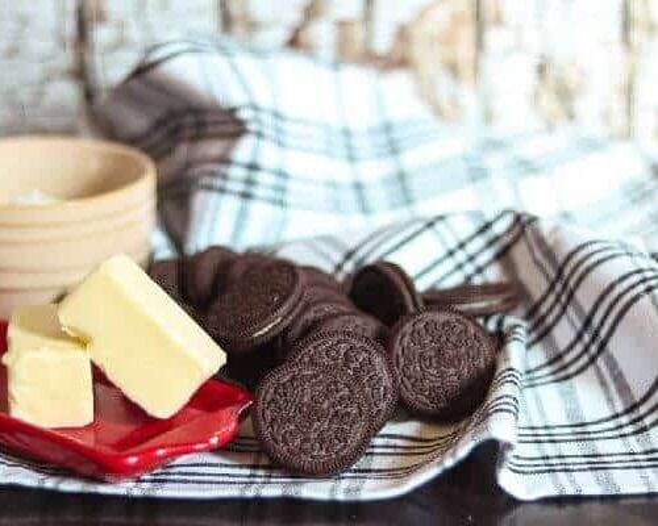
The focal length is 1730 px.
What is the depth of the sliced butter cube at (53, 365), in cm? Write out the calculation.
Edge pixels: (48, 303), (48, 428)
Actual size ≈ 3.7 cm
Size in pixels = 428 − 303 = 125 px
Depth = focal length × actual size ÷ size in pixels = 1730 × 3.7 ÷ 125 = 51.2 cm
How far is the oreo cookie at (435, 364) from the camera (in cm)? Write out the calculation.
Edge pixels: (441, 308), (441, 420)
Actual size ≈ 3.6 cm
Size in pixels = 420 − 308 = 112 px
Depth = focal length × actual size ÷ size in pixels = 1730 × 3.6 ÷ 112 = 55.6 cm
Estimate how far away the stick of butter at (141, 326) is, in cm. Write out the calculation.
Edge pixels: (82, 281), (195, 393)
Actual size ≈ 4.8 cm
Size in pixels = √((195 − 82)² + (393 − 281)²) = 159 px
Depth = focal length × actual size ÷ size in pixels = 1730 × 4.8 ÷ 159 = 52.2 cm
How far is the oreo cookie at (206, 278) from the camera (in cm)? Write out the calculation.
Edge pixels: (227, 247), (189, 305)
Actual size ≈ 2.4 cm
Size in pixels = √((227 − 189)² + (305 − 247)²) = 69 px
Depth = focal length × actual size ÷ size in pixels = 1730 × 2.4 ÷ 69 = 60.2 cm
